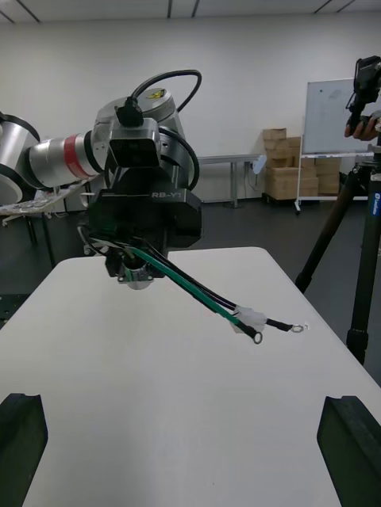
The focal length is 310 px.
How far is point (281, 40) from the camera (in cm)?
470.0
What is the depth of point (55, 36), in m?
4.62
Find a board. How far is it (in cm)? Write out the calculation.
Location: (327, 116)
Opposite edges: (333, 81), (335, 153)
Size in pixels = sqrt((335 - 333)^2 + (153 - 81)^2) = 72 px
Physical size: about 93.8 cm
Depth = focal length * physical size / size in pixels = 310 * 93.8 / 72 = 403.9 cm
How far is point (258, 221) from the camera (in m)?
4.52
